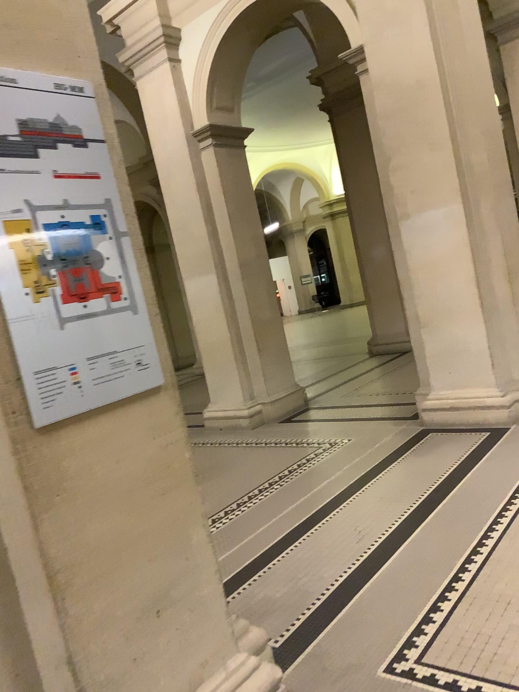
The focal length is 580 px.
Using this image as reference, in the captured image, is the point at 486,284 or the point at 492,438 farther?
the point at 486,284

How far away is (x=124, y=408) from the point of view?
64.4 inches

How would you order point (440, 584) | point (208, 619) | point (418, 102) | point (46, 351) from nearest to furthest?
point (46, 351) → point (208, 619) → point (440, 584) → point (418, 102)

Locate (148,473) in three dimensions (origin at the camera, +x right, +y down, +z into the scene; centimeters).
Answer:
(-32, 39, 167)

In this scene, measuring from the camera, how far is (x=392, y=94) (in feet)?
14.9

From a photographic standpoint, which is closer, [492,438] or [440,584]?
[440,584]

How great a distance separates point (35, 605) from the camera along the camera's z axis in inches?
56.8

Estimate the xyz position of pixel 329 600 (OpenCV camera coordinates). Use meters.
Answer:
(0.31, 1.14, 2.51)

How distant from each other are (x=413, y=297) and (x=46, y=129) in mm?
3750

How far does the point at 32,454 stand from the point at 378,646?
1511 millimetres

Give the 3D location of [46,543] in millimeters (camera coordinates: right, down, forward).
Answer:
(-520, 502, 1412)

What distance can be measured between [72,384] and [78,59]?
939mm

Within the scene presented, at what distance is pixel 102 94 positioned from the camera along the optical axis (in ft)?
5.67

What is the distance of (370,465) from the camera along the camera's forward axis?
4148 mm

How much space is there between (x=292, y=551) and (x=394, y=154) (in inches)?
125

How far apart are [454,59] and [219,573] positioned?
4034 millimetres

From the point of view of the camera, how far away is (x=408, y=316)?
4.86 m

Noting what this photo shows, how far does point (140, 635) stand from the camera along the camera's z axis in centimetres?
159

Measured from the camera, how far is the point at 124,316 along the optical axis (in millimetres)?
1666

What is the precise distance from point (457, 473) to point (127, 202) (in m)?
2.81

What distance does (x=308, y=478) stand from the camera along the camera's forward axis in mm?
4191

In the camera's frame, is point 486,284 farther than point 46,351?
Yes

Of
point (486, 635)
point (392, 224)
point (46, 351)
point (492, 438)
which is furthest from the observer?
point (392, 224)
